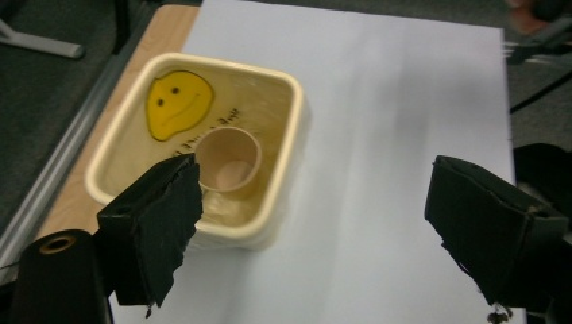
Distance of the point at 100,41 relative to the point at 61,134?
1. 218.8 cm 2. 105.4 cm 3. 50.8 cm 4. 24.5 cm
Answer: 3
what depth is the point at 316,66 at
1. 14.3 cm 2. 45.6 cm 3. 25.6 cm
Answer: 2
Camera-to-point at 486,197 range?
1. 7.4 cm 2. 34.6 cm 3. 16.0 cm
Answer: 1
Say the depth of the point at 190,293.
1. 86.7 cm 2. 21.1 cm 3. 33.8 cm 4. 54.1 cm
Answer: 3
